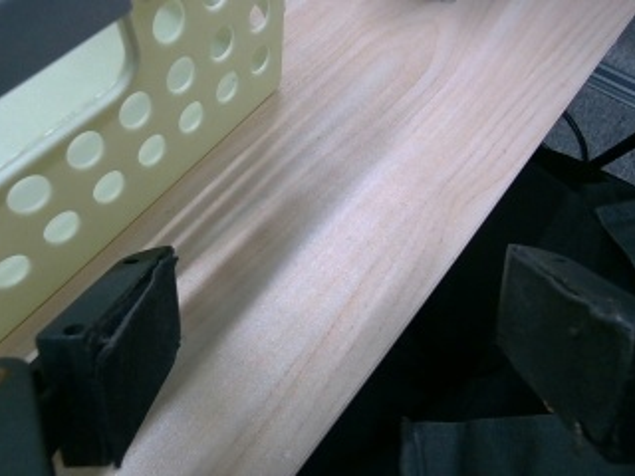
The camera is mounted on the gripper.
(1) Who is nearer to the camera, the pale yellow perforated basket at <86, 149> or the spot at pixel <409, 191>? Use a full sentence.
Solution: Of the pale yellow perforated basket at <86, 149> and the spot at pixel <409, 191>, the camera is closer to the pale yellow perforated basket at <86, 149>.
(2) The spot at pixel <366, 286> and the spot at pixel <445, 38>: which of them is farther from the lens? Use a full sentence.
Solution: Between the spot at pixel <366, 286> and the spot at pixel <445, 38>, the object deeper in the scene is the spot at pixel <445, 38>.
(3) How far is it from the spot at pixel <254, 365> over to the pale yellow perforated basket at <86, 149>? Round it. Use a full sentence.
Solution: The spot at pixel <254, 365> and the pale yellow perforated basket at <86, 149> sit about 3 in from each other.
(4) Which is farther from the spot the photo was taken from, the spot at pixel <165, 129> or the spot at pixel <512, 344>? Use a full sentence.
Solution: Comparing the spot at pixel <512, 344> and the spot at pixel <165, 129>, the more distant object is the spot at pixel <165, 129>.
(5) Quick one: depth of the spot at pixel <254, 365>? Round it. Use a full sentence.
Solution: In this image, the depth of the spot at pixel <254, 365> is roughly 4 in.
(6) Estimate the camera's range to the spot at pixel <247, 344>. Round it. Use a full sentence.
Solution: The range from the camera to the spot at pixel <247, 344> is 5 in.
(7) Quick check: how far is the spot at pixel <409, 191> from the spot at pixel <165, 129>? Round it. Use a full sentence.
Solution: The real-world distance between the spot at pixel <409, 191> and the spot at pixel <165, 129> is approximately 3 in.
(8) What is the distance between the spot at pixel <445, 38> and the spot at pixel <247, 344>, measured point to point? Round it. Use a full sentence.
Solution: Measured in 3D, the distance from the spot at pixel <445, 38> to the spot at pixel <247, 344> is 6 in.
